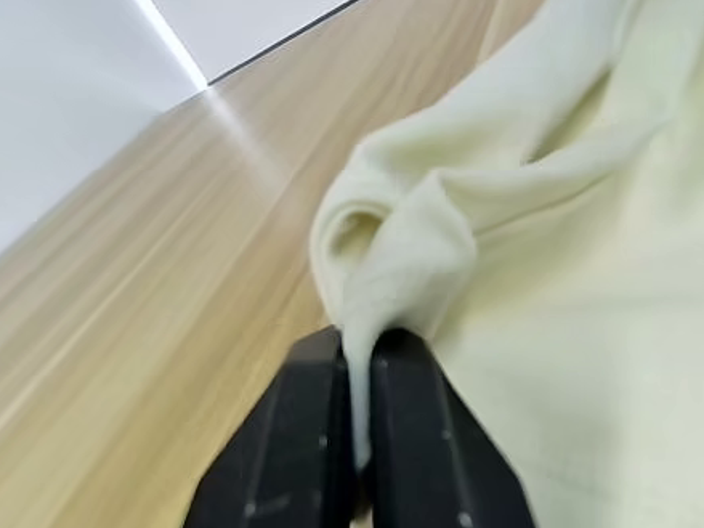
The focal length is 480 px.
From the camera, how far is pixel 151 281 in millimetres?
324

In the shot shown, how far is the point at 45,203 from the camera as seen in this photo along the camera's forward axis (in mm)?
687

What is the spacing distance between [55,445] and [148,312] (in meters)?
0.086

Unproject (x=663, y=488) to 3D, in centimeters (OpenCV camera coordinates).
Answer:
(7.0, 5.0, 10.7)

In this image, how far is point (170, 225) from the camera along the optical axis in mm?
399

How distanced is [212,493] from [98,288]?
1.147ft

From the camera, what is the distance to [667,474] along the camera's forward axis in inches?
4.27

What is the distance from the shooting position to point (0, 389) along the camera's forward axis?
1.011ft

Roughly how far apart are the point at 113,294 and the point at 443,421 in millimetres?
329

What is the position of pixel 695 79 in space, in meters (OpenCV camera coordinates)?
(0.126, -0.067, 0.180)

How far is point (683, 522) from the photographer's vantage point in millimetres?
102

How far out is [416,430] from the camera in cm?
6.3

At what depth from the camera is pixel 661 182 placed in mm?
155

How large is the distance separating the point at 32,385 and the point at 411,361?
304mm

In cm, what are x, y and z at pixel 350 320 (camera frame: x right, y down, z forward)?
(0.0, 0.9, 7.9)

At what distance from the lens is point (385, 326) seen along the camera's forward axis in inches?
3.11
